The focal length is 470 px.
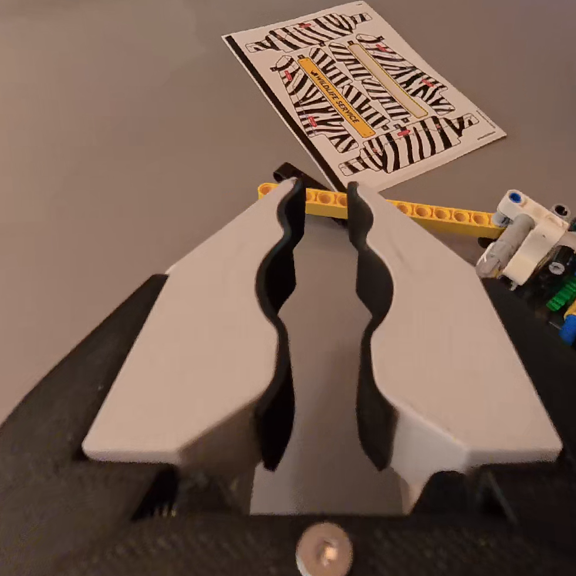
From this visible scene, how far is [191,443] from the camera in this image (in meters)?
0.07

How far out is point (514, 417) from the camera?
2.69 inches

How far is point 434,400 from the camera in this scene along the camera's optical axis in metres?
0.07

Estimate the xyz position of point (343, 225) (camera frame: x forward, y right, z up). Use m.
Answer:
(0.204, 0.025, 0.029)

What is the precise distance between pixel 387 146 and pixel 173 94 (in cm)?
12.0

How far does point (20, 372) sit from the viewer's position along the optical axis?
0.18m

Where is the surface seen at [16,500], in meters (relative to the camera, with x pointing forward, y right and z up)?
(0.066, -0.033, -0.025)

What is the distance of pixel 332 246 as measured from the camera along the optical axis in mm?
208

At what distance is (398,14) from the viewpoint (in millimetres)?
295

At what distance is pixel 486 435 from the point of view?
6.7 cm

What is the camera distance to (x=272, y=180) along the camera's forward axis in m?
0.23

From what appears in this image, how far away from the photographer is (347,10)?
0.29m

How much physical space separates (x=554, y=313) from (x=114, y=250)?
6.88 inches

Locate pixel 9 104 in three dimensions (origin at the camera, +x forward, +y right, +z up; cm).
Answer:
(24.6, -14.0, 9.6)
